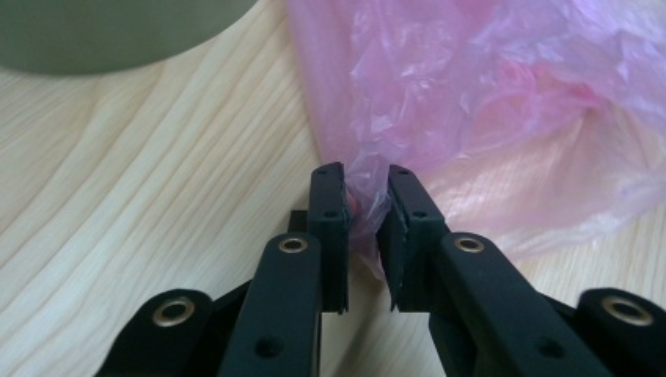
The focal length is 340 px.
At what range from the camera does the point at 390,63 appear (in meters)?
0.123

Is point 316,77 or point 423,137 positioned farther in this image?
point 316,77

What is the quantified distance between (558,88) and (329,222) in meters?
0.102

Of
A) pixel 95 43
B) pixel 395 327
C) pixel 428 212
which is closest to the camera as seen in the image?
pixel 428 212

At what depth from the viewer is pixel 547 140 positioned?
0.108 meters

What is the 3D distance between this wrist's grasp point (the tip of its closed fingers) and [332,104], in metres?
0.036

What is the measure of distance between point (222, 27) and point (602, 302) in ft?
0.530

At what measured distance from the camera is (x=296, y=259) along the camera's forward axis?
6.6 centimetres

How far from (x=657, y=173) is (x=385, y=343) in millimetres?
96

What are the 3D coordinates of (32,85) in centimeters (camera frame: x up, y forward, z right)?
(4.1, 13.6, -12.0)

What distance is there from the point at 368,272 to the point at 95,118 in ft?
0.389

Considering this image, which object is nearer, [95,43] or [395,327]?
[395,327]

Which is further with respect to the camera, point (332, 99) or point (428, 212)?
point (332, 99)

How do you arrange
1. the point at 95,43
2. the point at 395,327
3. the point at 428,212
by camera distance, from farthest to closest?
the point at 95,43
the point at 395,327
the point at 428,212

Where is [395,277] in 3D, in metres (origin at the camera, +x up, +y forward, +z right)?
(-0.021, 0.081, 0.015)

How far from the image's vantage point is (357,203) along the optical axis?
9.4cm

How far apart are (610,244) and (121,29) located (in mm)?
174

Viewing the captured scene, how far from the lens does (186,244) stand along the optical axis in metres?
0.110

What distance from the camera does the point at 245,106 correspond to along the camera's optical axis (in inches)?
5.29

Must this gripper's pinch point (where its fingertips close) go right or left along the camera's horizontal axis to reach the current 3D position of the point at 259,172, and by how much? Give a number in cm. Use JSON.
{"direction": "left", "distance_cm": 3.6}

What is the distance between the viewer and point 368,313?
10.3 centimetres

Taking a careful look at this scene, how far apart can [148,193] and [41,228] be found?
0.034 metres

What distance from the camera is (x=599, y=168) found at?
0.102 meters

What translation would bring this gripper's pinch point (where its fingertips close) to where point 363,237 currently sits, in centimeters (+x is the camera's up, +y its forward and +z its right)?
(-0.7, -2.2, -0.2)

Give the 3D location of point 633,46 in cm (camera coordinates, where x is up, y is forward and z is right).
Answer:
(5.4, 12.9, 11.5)

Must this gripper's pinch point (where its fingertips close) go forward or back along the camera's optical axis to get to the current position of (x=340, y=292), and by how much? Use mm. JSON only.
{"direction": "back", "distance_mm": 33}

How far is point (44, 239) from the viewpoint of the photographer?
10.9 cm
